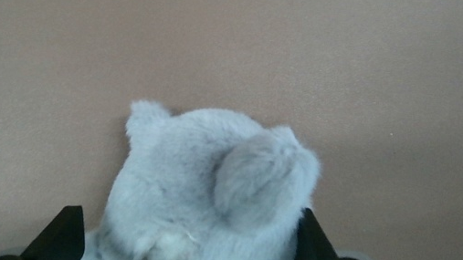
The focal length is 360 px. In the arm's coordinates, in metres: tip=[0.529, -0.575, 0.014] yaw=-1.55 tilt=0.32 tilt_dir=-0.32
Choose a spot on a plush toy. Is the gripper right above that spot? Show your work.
Plush toy: at (212, 190)
Where the gripper would land: (187, 227)
Error right in the image ≈ 0.007 m
Error up in the image ≈ 0.019 m
Image right, in the arm's axes = (cos(yaw), sin(yaw)) = (cos(-1.55), sin(-1.55)) = (0.021, -1.000)
Image up, in the arm's axes = (-sin(yaw), cos(yaw)) = (1.000, 0.021)
Move = error right * image right + error up * image up = 0.007 * (0.021, -1.000) + 0.019 * (1.000, 0.021) = (0.019, -0.007) m
Goal = tip + move = (0.529, -0.575) + (0.019, -0.007) = (0.548, -0.582) m
Distance to move = sqrt(0.019^2 + (-0.007)^2) = 0.02025 m
Lined up (within 0.02 m)? 0.02025 >= 0.02, so no
